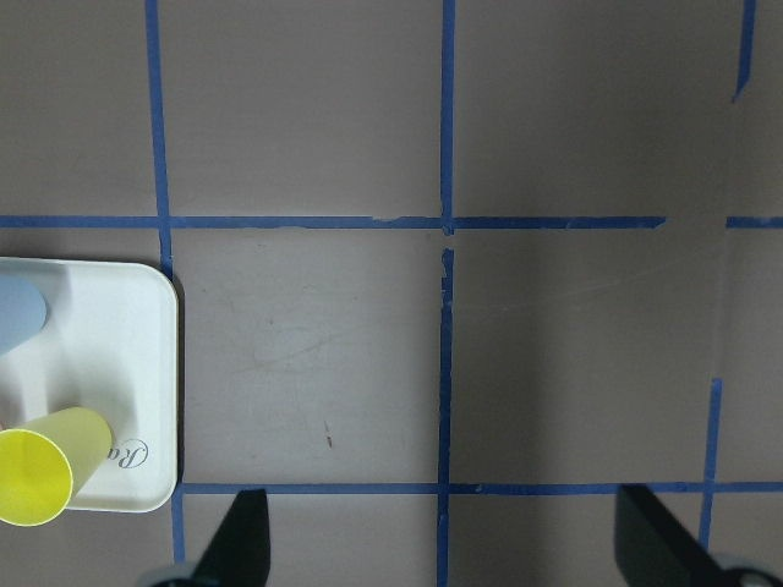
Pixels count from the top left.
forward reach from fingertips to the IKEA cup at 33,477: 29.5 centimeters
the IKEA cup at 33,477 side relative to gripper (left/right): left
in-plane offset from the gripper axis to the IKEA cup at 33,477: 31.1 centimeters to the left, then 12.5 centimeters down
